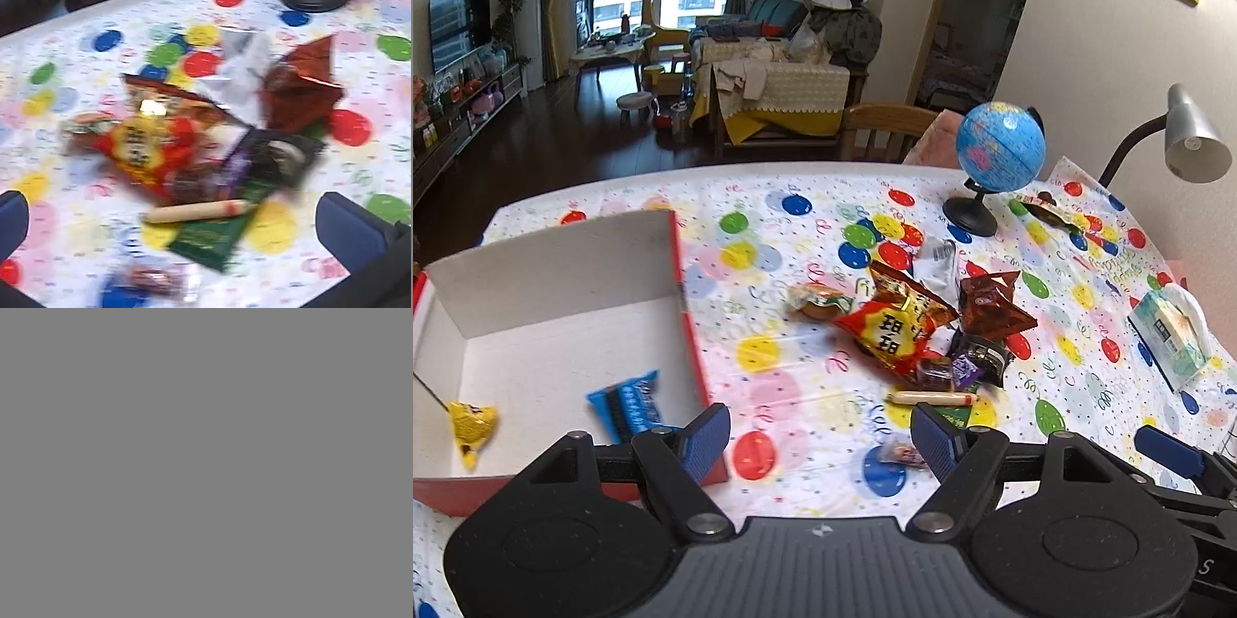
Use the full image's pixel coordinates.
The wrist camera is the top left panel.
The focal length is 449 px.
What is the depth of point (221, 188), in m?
0.33
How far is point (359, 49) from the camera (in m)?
0.46
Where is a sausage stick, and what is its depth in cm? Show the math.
Pixel: (199, 211)
Endpoints: (142, 218), (253, 206)
Size in pixels = √((253 - 142)² + (218 - 206)²) = 112 px
Actual size ≈ 8.6 cm
Depth = focal length × actual size / size in pixels = 449 × 8.6 / 112 = 34.5 cm
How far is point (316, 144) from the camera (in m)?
0.34
